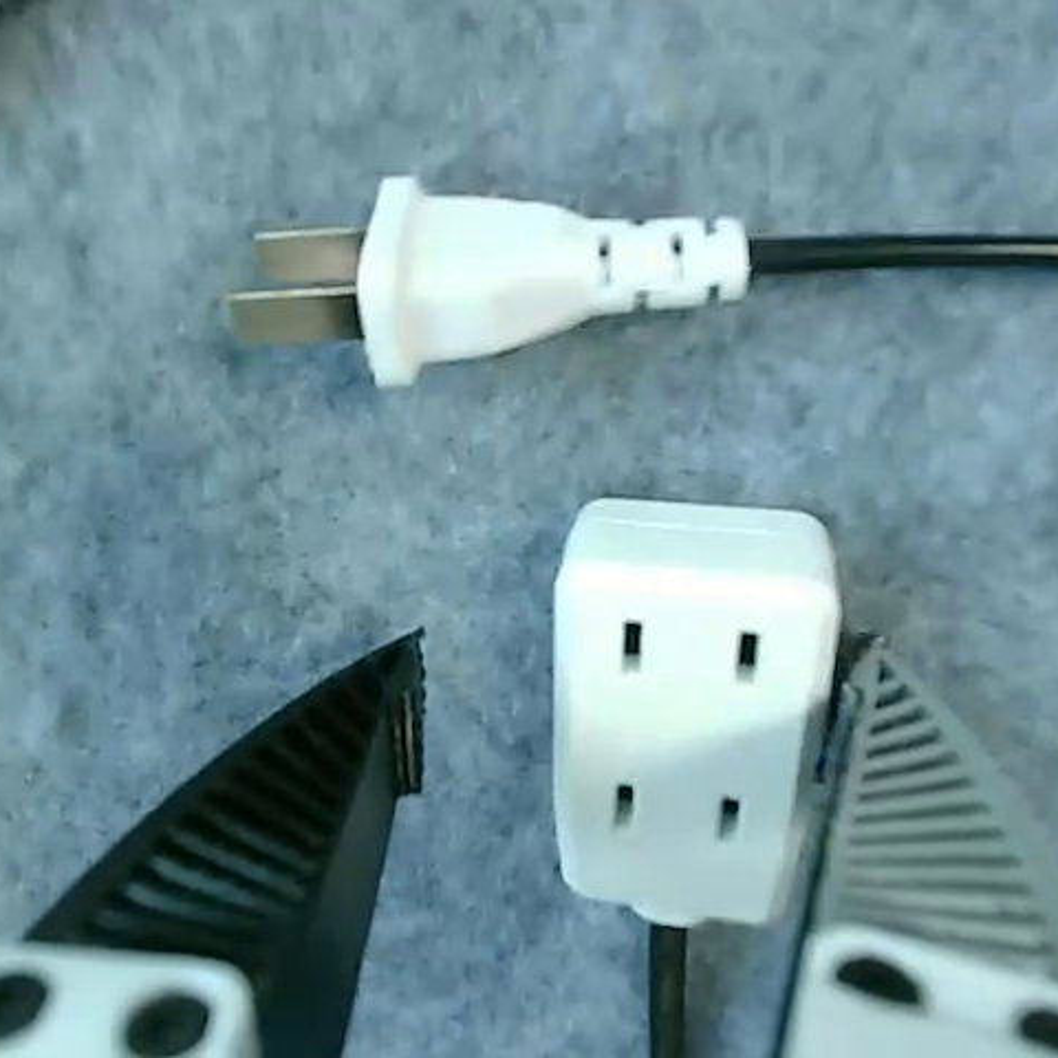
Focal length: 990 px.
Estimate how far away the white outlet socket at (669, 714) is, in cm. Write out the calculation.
True size ≈ 3.4 cm
Edge pixels: (554, 706), (823, 725)
Apparent size = √((823 - 554)² + (725 - 706)²) = 270 px
Distance from the camera = focal length × true size / apparent size = 990 × 3.4 / 270 = 12.5 cm
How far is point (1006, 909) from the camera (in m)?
0.084
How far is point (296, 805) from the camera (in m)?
0.101
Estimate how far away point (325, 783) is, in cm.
10.4
